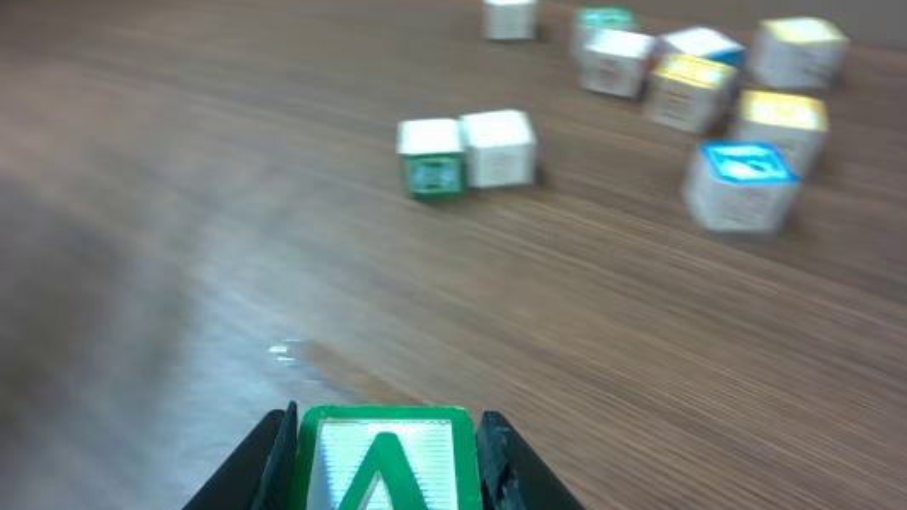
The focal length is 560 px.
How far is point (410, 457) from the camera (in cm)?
8.0
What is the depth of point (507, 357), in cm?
22.8
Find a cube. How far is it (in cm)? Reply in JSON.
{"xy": [742, 183], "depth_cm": 24.3}
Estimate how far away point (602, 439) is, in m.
0.200
